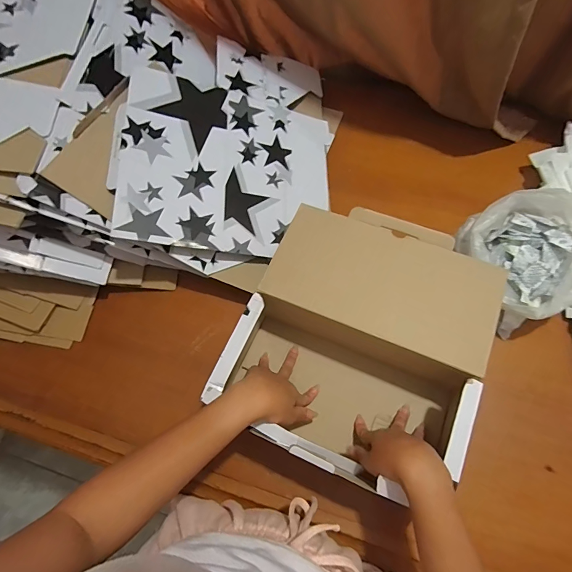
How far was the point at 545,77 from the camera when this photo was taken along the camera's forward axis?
608 millimetres

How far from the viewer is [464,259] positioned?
0.457 metres

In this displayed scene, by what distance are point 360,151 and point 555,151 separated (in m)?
0.303

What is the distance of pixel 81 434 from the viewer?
0.512 m

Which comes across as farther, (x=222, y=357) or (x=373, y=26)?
(x=373, y=26)

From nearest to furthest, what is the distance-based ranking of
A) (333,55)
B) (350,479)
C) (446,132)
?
(350,479) → (446,132) → (333,55)

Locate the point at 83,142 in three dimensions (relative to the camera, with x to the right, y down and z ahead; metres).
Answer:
(-0.269, -0.191, 0.487)

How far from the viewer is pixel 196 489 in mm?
468

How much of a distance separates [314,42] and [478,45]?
14.30 inches

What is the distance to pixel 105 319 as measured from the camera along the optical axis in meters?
0.572

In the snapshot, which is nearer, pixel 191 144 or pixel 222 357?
pixel 222 357

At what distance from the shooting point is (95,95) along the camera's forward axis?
1.670 ft

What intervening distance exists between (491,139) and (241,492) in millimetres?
678

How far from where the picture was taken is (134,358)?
54.3cm

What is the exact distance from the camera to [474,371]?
41.0 cm

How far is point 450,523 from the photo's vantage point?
0.306m

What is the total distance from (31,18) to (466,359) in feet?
2.436

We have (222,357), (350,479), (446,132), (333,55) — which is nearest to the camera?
(350,479)

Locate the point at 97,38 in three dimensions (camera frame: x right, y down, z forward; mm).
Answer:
(-275, -360, 533)

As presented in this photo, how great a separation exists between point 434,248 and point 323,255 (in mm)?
140

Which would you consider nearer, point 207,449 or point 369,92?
point 207,449

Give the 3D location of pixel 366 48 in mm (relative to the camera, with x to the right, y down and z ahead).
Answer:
(134, -397, 613)

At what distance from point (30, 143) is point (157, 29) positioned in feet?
0.976
